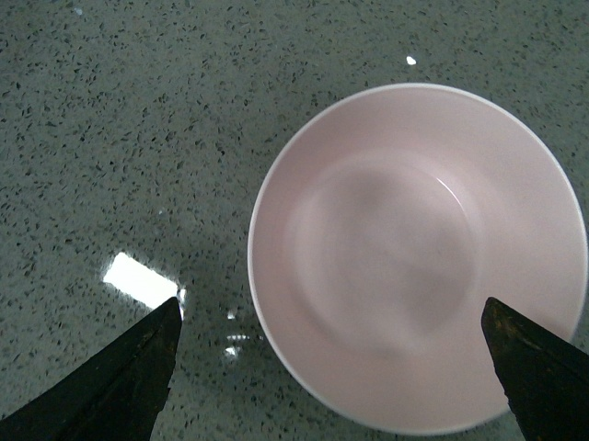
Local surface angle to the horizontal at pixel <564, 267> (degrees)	68
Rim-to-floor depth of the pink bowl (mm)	44
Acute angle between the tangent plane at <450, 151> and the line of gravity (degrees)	20
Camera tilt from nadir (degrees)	7
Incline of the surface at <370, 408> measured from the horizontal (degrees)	68
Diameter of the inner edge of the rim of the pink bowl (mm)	113
